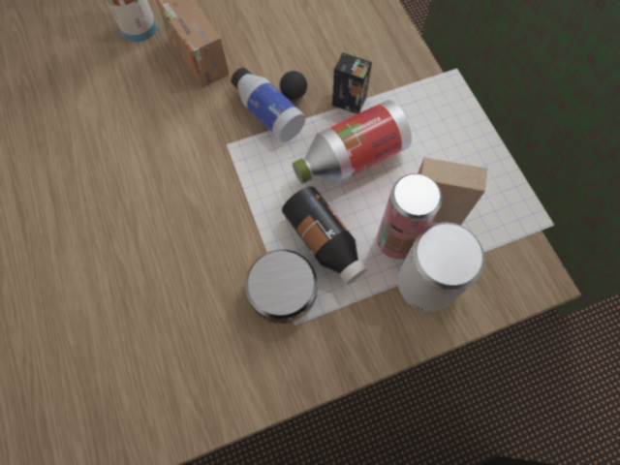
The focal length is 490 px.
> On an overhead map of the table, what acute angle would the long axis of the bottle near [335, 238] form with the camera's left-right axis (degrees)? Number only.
55
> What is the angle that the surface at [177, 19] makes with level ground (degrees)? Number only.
1
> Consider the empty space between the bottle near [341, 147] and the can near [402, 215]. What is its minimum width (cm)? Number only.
6.9
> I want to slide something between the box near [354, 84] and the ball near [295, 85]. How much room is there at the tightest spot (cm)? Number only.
3.9
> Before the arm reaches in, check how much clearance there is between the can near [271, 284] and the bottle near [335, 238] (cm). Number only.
1.0
